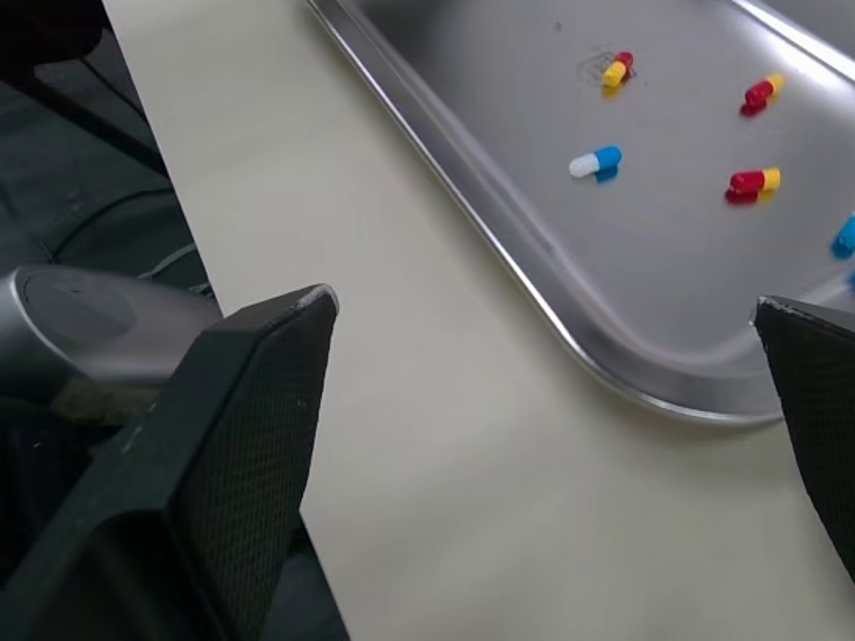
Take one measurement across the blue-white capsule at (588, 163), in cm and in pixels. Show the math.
Actual size ≈ 2.0 cm
Edge pixels: (569, 170), (621, 153)
Size in pixels = √((621 - 569)² + (170 - 153)²) = 55 px
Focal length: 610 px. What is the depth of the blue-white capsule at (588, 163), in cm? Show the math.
Distance from the camera = focal length × actual size / size in pixels = 610 × 2.0 / 55 = 22.2 cm
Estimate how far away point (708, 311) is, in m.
0.192
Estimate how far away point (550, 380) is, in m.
0.178
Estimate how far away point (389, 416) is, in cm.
17.2
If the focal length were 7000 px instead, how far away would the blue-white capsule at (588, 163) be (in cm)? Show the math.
Distance from the camera = focal length × actual size / size in pixels = 7000 × 2.0 / 55 = 254.5 cm
